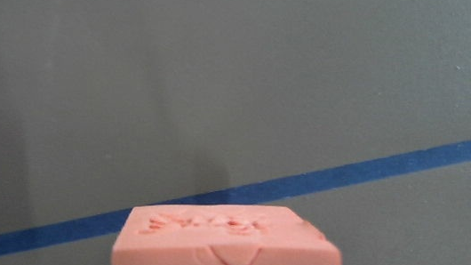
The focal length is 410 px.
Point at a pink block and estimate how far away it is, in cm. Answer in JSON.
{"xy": [171, 248], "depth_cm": 11.6}
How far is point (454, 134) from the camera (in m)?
0.202
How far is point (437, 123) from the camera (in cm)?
20.3
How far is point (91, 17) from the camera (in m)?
0.208
